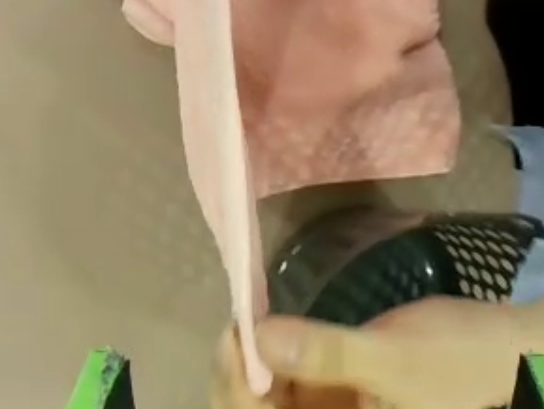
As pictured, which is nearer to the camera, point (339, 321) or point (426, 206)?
point (339, 321)

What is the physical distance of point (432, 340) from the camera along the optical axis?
0.895ft

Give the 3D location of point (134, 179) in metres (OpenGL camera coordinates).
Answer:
(-0.122, 0.021, -0.594)

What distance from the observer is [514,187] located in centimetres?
67.8

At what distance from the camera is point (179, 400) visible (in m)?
0.633

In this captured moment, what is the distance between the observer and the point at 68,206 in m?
0.584

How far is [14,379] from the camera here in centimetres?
59.6

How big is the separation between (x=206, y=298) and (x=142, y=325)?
64 millimetres

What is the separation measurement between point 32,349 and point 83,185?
0.161 metres

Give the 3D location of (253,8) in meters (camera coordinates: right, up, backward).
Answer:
(-0.018, 0.174, -0.591)

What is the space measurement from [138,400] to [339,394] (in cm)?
41.2

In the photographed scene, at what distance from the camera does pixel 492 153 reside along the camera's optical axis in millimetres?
667

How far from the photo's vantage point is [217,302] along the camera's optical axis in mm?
627

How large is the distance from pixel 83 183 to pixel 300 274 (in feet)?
0.683

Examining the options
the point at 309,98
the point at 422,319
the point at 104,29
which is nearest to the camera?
the point at 422,319

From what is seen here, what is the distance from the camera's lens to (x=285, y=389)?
260mm

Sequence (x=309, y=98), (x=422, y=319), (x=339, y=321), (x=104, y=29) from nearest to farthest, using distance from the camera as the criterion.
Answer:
1. (x=422, y=319)
2. (x=339, y=321)
3. (x=104, y=29)
4. (x=309, y=98)

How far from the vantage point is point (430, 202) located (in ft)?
2.163

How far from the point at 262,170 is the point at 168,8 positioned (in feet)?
0.555

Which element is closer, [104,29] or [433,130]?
[104,29]

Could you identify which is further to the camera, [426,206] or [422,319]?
[426,206]

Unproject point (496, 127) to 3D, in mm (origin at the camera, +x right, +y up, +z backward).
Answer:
(225, 77, -656)

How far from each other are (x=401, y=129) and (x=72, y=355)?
1.235ft
